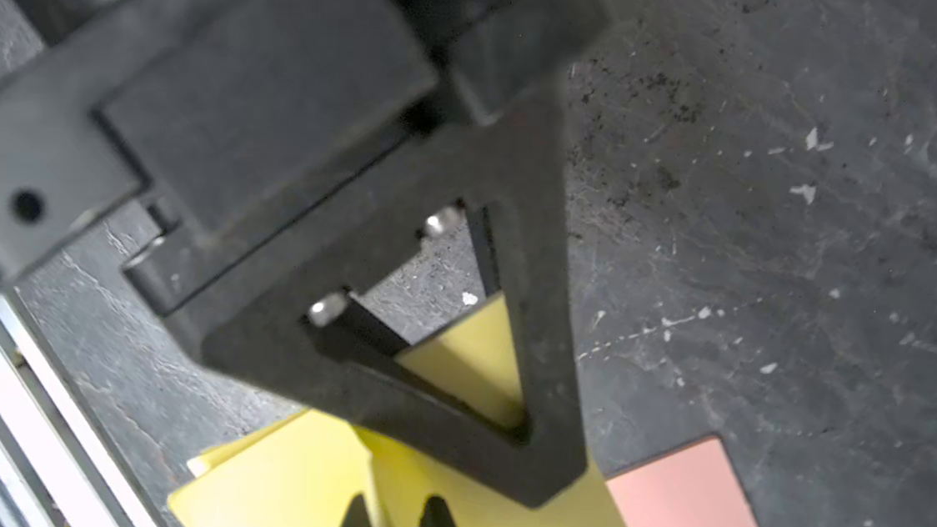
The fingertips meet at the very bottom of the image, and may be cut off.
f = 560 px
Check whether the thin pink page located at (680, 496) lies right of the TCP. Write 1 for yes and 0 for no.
1
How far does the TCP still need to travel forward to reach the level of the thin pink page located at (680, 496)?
11.8 centimeters.
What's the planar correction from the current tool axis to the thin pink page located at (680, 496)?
13.0 centimeters to the right, 14.8 centimeters down.
